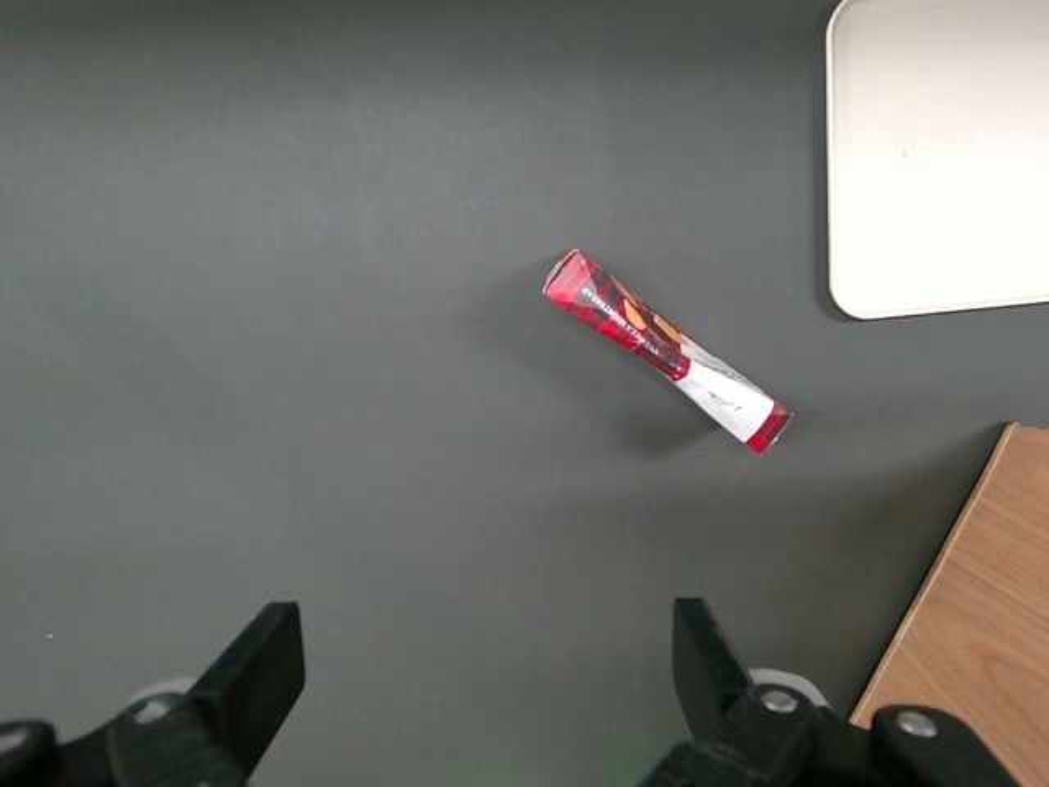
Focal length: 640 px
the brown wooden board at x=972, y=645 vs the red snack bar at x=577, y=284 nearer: red snack bar
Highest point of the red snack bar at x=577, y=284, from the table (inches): 4.5
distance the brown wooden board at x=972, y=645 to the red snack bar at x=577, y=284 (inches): 17.7
